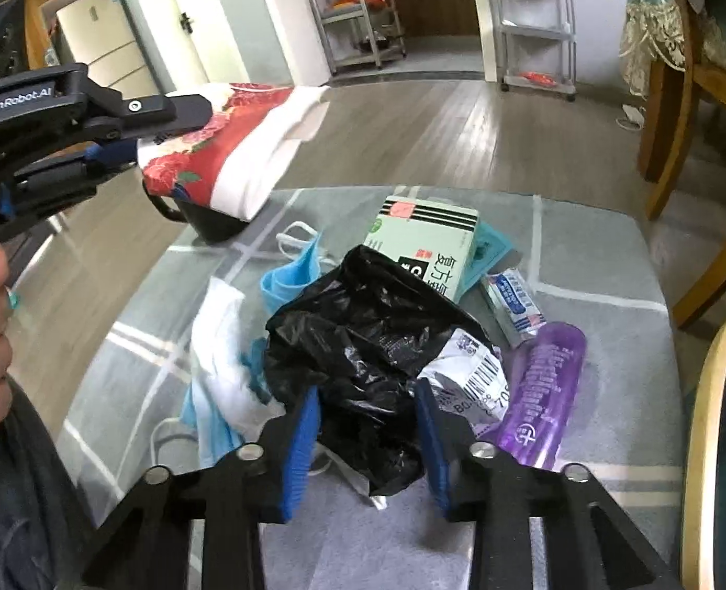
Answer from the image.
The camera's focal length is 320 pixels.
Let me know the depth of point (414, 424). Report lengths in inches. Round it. I'd estimate 4 in.
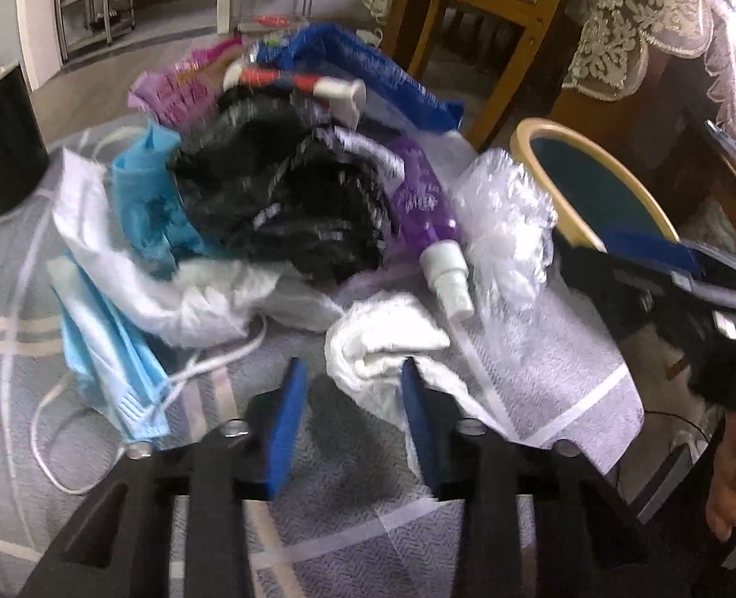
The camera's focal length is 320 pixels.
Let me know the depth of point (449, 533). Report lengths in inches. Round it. I'd estimate 4 in.
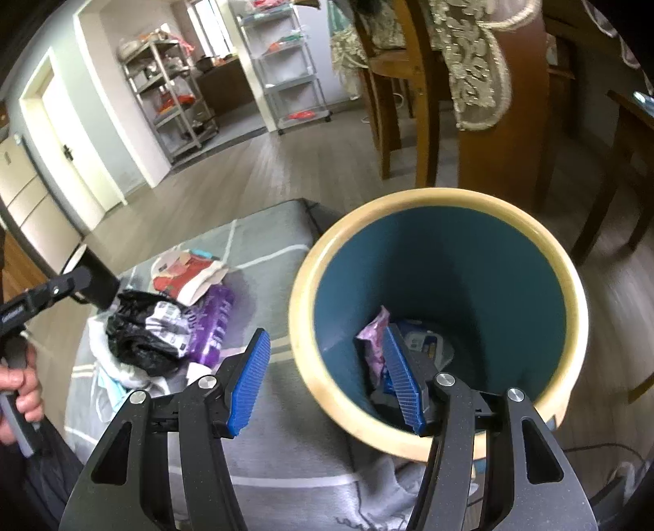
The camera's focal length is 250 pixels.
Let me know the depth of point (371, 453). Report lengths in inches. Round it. I'd estimate 6 in.
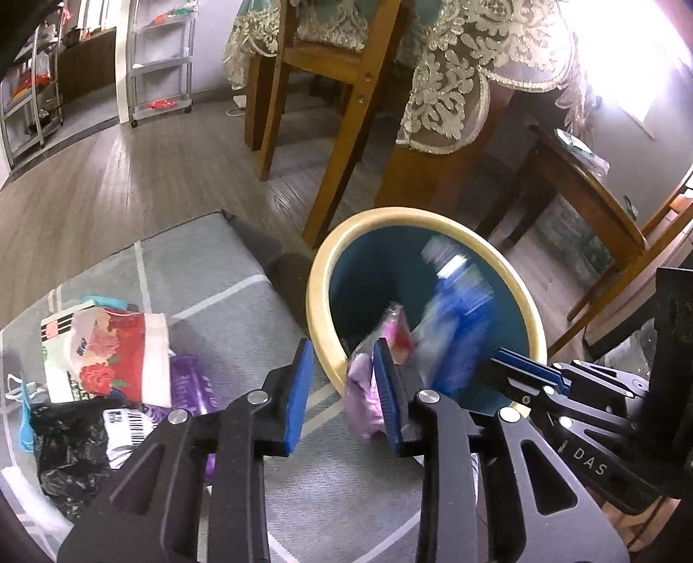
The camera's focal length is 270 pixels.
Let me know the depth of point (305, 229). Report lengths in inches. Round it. I'd estimate 23 in.
